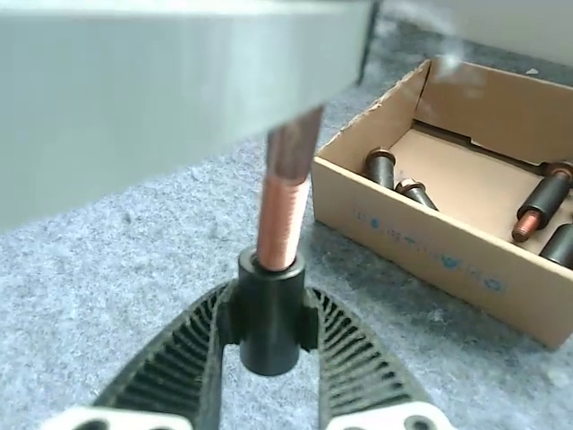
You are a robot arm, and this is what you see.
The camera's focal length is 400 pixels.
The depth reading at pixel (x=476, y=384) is 18.6 centimetres.
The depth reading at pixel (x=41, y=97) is 4.0 centimetres.
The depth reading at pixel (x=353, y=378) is 8.6 centimetres.
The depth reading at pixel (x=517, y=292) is 18.8 centimetres.
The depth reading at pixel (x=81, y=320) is 22.5 centimetres.
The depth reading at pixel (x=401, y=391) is 8.1 centimetres.
